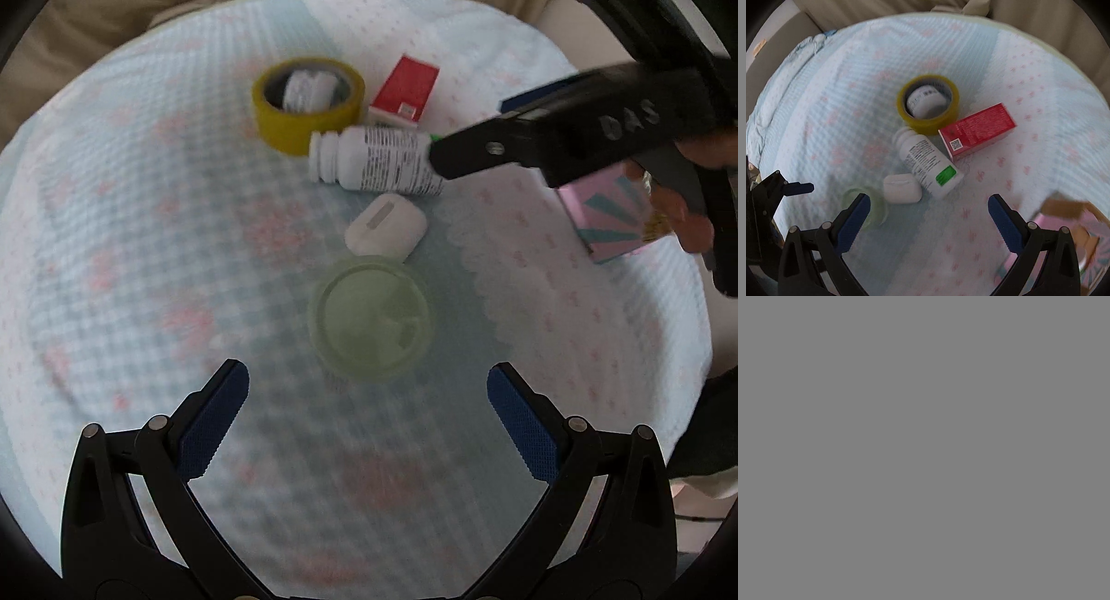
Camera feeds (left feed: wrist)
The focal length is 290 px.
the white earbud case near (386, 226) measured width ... 4.1 centimeters
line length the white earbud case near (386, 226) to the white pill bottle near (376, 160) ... 4.6 centimeters
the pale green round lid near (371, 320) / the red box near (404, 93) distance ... 17.9 centimeters
